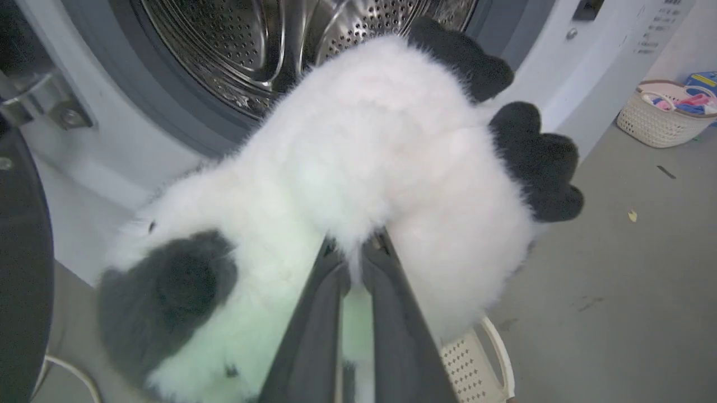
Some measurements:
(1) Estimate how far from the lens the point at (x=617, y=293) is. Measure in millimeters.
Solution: 563mm
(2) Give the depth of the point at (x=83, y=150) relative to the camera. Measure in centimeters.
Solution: 21.1cm
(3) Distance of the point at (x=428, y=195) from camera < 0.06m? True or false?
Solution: false
